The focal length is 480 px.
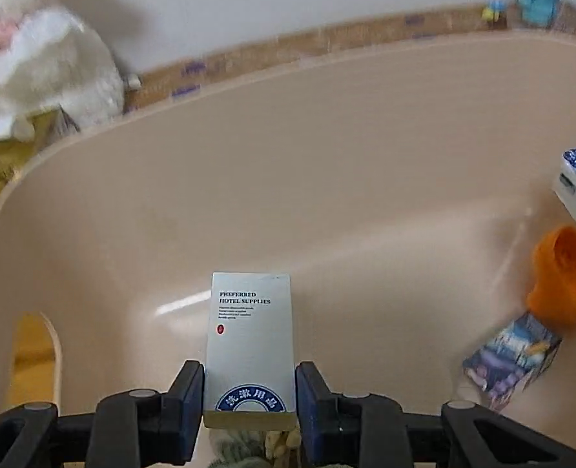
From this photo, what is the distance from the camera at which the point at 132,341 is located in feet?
0.822

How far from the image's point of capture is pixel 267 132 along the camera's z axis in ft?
0.718

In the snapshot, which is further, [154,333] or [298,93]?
[154,333]

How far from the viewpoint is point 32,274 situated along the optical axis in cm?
18.2

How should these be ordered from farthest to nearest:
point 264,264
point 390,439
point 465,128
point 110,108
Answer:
1. point 110,108
2. point 264,264
3. point 465,128
4. point 390,439

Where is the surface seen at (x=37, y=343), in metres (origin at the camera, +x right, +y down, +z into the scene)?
(-0.156, 0.068, 0.267)

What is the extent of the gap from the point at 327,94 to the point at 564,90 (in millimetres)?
131

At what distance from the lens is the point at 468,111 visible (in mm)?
234

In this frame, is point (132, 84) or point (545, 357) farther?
point (132, 84)

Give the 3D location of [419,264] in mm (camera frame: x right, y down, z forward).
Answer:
(74, 17, 265)

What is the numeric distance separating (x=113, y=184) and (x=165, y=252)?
0.051m

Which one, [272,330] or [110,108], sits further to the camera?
[110,108]

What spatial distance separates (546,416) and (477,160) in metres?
0.142

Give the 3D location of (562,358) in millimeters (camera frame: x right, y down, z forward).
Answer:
(142, 61, 211)

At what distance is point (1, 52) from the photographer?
0.316 meters

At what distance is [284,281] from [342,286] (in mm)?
92

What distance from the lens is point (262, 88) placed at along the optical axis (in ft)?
0.669

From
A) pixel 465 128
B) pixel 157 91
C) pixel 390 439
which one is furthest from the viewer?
pixel 157 91

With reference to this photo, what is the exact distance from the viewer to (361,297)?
0.843ft

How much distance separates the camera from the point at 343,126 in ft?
0.742

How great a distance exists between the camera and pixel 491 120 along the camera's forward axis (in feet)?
0.787

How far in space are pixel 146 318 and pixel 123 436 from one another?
0.614ft

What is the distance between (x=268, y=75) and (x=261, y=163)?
0.045 metres
